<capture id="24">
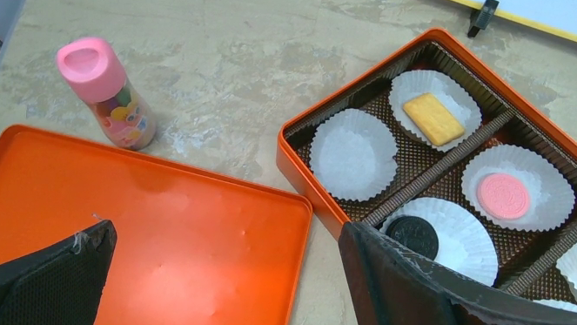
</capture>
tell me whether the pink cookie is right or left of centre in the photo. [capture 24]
right
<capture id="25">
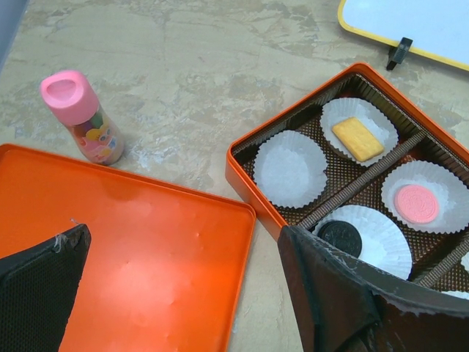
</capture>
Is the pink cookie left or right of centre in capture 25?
right
